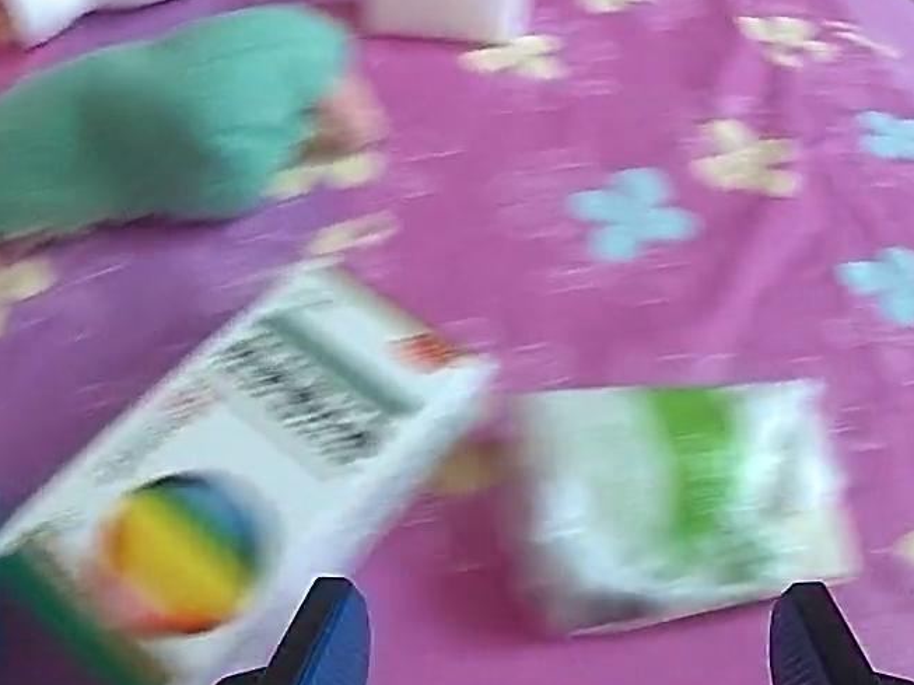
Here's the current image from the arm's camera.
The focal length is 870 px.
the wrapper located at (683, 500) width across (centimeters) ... 5.3
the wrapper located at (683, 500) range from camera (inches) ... 7.4
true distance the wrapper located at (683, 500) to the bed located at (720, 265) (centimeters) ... 9.8
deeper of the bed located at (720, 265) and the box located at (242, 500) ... bed
